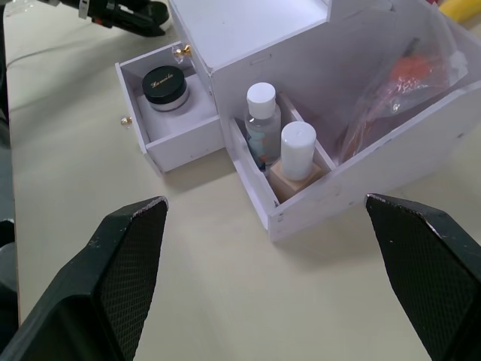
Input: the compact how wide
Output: 53 millimetres.
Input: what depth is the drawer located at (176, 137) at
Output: 314 millimetres.
